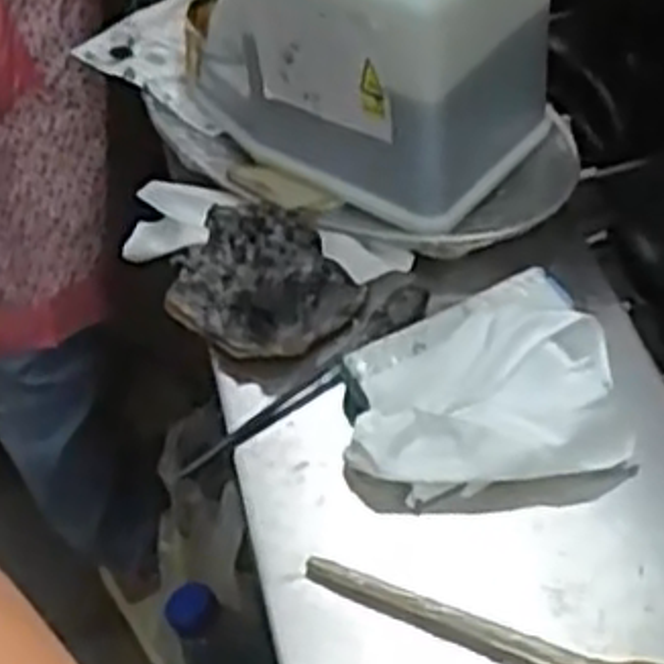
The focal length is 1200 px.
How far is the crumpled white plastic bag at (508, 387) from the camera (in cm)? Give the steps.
Edges: (345, 454), (612, 374)
Real size ≈ 15.2 cm
Size in the image = sqrt((612 - 345)^2 + (454 - 374)^2) = 279 px
Distance = focal length * real size / size in the image = 1200 * 15.2 / 279 = 65.4 cm
